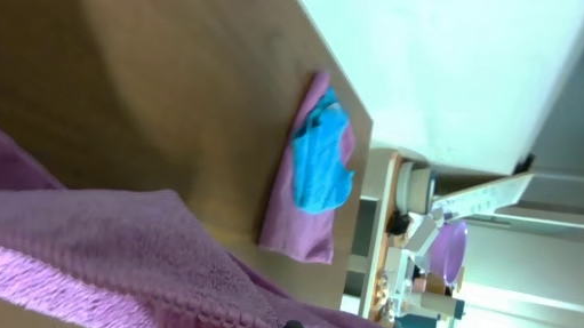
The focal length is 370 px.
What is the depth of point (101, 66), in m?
0.270
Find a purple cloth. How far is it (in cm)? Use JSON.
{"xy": [296, 234], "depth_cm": 60.8}
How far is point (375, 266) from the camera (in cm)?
125.4
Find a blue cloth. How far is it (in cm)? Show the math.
Position in the image: (321, 177)
Endpoints: (321, 97), (324, 211)
Span in pixels = √((324 - 321)² + (211 - 97)²) = 114 px
Real span ≈ 19.7 cm
Depth = focal length × real span / span in pixels = 370 × 19.7 / 114 = 63.9 cm
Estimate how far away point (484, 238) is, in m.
2.941
